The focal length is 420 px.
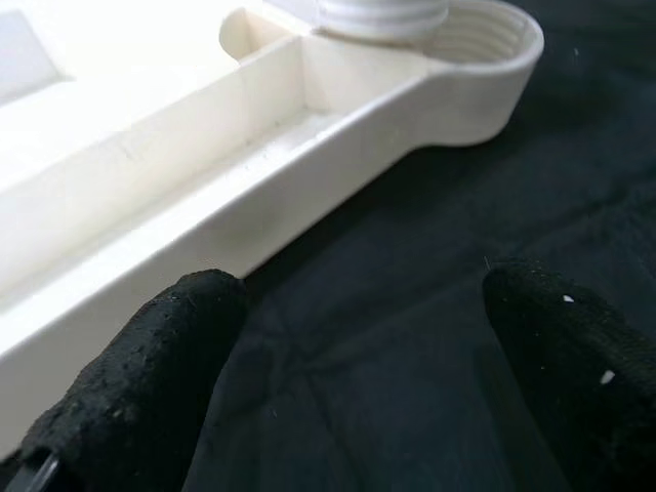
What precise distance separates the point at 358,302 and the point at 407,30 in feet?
0.34

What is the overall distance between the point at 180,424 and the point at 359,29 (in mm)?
151

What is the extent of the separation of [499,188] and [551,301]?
114 millimetres

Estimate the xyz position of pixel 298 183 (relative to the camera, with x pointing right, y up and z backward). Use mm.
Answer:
(-10, 21, -139)

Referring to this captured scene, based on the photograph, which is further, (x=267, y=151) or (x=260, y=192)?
(x=267, y=151)

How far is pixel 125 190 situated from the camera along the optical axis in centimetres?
17.2

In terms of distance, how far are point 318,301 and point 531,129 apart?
0.14m

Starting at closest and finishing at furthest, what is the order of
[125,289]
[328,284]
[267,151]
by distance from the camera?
[125,289]
[328,284]
[267,151]

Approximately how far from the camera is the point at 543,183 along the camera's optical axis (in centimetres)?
18.1

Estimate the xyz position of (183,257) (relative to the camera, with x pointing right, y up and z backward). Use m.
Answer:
(-0.042, -0.003, -0.120)

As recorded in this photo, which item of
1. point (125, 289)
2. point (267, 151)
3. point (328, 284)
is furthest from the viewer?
point (267, 151)

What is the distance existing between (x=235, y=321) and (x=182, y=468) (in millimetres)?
33

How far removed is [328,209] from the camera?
0.17m

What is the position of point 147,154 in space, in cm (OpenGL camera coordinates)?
(-7.4, 3.8, -17.0)

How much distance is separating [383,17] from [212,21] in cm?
8.6

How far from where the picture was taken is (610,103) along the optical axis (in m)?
0.21

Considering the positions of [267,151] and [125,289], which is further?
[267,151]

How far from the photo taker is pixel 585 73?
0.23m

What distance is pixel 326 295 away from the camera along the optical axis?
14.9 cm

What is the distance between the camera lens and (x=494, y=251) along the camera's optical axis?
16.0cm

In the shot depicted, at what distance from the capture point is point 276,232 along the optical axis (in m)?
0.15

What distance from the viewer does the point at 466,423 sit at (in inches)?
4.85
